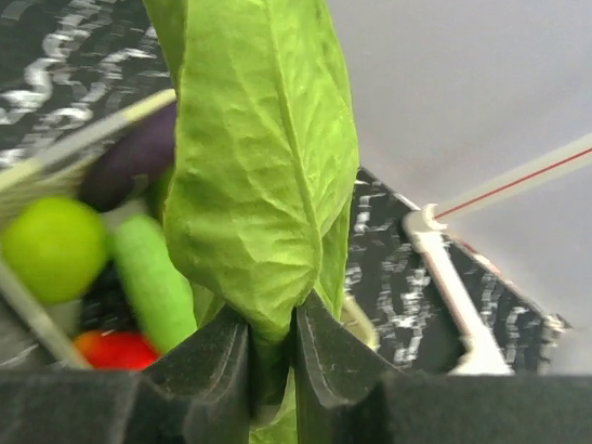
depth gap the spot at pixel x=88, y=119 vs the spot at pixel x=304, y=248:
33.7 cm.
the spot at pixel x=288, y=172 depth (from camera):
9.9 cm.
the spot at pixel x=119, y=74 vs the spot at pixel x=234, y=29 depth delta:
37.8 cm.
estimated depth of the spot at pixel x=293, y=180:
9.9 cm.
